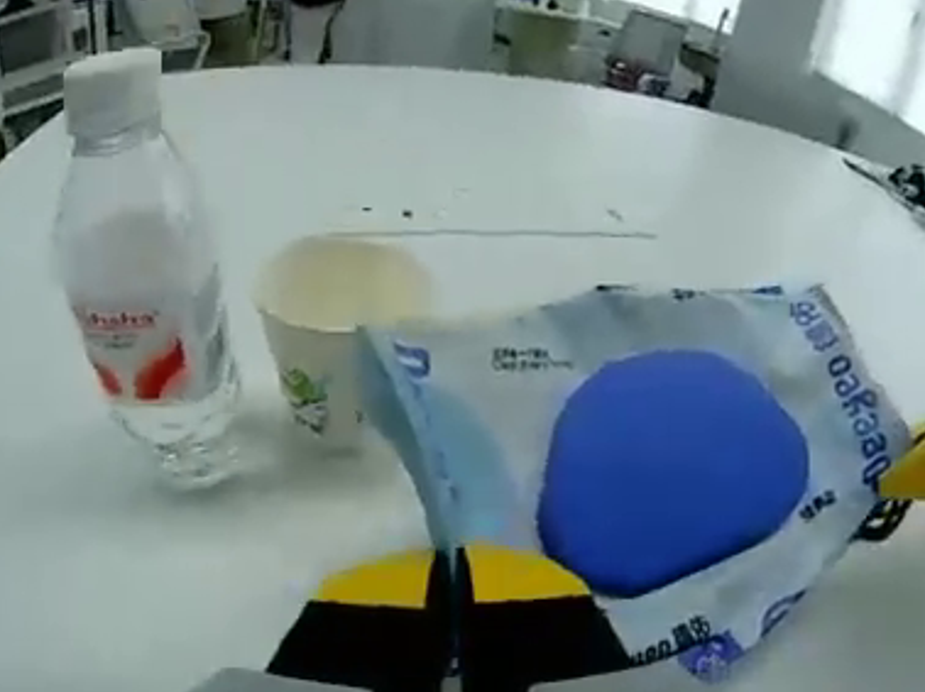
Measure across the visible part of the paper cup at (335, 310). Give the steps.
Physical span ~ 7.8 cm
Edges: (289, 400), (371, 242)
Span in pixels = sqrt((371 - 289)**2 + (400 - 242)**2) = 178 px
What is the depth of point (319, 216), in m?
0.401
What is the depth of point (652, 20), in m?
2.481
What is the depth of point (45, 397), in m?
0.223
